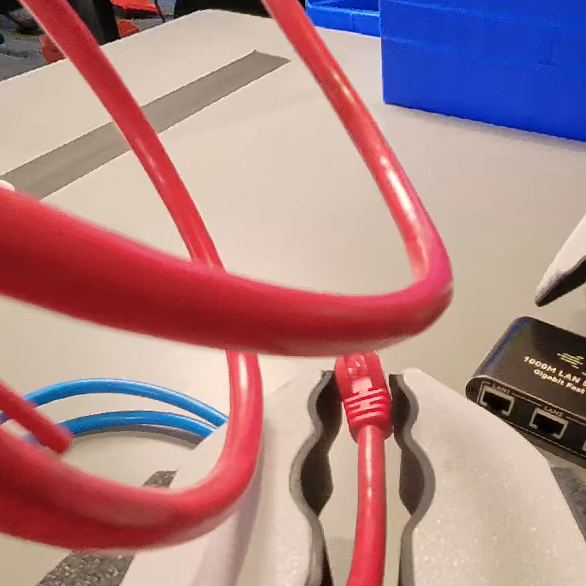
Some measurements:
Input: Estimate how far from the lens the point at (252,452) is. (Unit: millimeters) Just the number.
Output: 92
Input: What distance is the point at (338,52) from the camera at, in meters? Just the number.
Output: 0.658
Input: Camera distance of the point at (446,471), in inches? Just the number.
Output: 3.4
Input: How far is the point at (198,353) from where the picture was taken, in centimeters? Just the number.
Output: 27.3
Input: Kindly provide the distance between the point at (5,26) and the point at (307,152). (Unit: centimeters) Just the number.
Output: 458.4
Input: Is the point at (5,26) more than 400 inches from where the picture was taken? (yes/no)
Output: No
